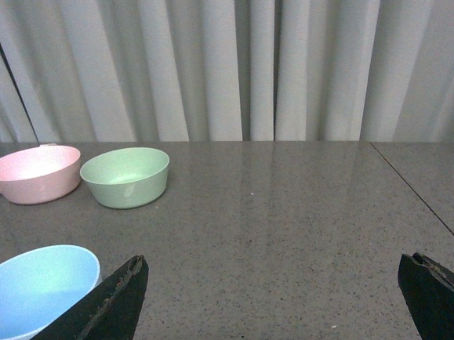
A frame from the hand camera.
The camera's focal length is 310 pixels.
How big a vertical shift, in the end effector's frame, aims the gripper at the blue cup seen at (34, 286) (centimetres)?

10.8 down

Check: the blue cup seen at (34, 286) lies to the left of the end effector? Reply YES or NO.

YES

What distance separates the blue cup seen at (34, 286) from the camera (centimetres)?

23.2

